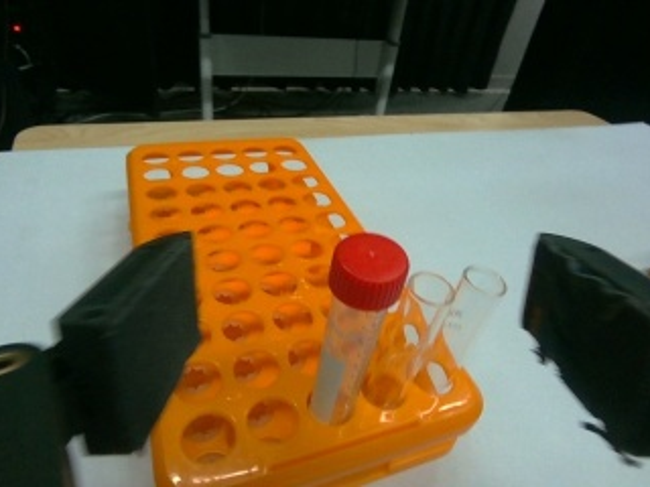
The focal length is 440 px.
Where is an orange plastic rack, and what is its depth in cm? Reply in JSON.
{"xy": [244, 191], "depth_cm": 28.6}
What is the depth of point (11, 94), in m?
1.231
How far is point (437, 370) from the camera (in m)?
0.175
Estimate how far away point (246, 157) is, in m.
0.313
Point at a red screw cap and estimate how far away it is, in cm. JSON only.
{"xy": [370, 264], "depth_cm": 11.7}
